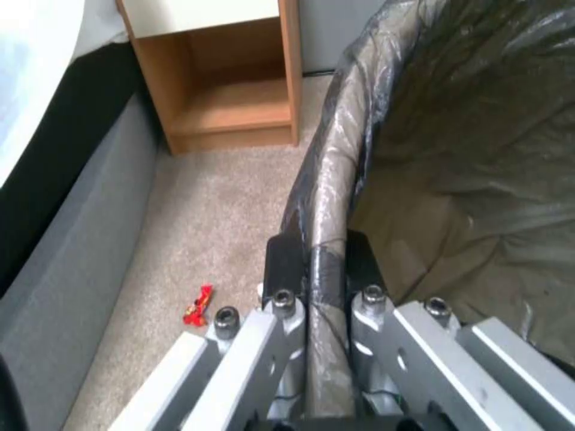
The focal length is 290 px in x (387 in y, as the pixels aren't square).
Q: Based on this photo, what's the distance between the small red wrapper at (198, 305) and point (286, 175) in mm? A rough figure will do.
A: 332mm.
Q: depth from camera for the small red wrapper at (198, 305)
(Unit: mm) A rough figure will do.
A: 574mm.
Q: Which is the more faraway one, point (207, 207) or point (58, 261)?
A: Point (207, 207).
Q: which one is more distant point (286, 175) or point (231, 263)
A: Point (286, 175).
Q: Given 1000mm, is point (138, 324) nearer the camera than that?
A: Yes.
